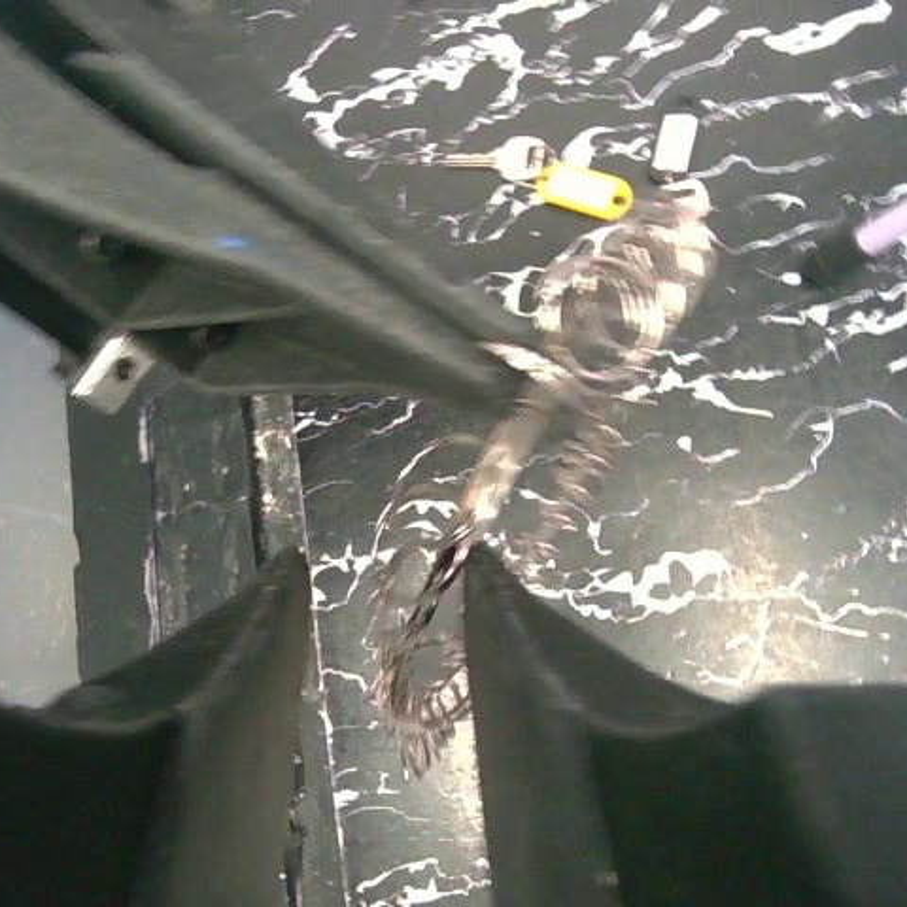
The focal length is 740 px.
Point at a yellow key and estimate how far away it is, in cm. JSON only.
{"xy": [592, 193], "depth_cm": 37.2}
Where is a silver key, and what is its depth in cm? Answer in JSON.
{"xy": [526, 155], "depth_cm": 39.1}
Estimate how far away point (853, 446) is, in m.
0.322
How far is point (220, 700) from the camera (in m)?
0.073
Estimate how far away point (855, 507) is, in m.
0.318
